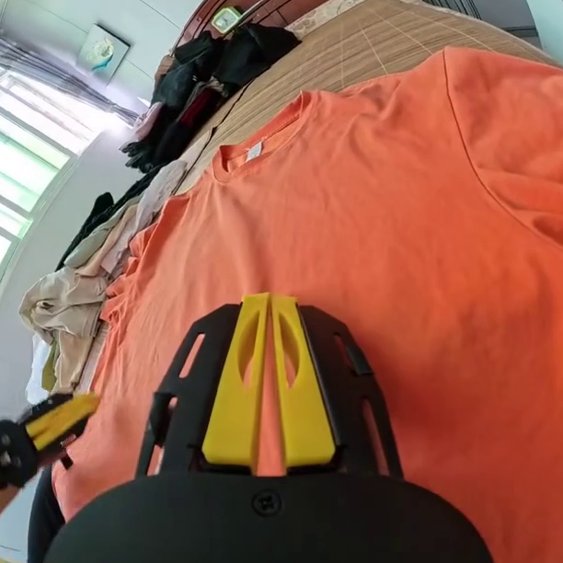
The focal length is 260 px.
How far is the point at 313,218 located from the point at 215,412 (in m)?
0.190

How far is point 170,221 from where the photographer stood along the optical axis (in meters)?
0.510

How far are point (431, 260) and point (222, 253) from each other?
235 millimetres

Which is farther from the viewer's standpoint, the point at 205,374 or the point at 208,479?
the point at 205,374

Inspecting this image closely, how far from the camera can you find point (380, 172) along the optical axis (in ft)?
0.645

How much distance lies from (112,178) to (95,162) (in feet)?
0.932

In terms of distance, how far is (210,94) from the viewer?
1.377m

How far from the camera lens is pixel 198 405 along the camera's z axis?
68mm

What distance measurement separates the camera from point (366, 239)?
17.3cm

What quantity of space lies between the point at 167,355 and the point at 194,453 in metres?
0.255

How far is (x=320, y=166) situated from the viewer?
262mm

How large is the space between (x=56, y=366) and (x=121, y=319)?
51.7 cm

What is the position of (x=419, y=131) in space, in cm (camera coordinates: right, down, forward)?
(11.9, -13.3, 18.7)

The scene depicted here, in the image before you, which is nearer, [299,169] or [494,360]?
[494,360]

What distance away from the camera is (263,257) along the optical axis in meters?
0.245

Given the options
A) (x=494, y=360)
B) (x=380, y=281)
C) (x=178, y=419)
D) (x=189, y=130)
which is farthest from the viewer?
(x=189, y=130)

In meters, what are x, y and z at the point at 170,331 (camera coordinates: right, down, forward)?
(-0.141, 0.061, 0.304)

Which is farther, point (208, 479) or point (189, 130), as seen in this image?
point (189, 130)

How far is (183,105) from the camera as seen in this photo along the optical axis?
1323 millimetres

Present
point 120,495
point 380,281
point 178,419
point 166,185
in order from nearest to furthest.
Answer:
point 120,495 < point 178,419 < point 380,281 < point 166,185

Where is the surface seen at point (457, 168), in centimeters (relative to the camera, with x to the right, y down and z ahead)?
(12.1, -8.0, 14.6)

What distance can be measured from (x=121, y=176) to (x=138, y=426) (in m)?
2.765

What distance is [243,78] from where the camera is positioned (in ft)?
3.855
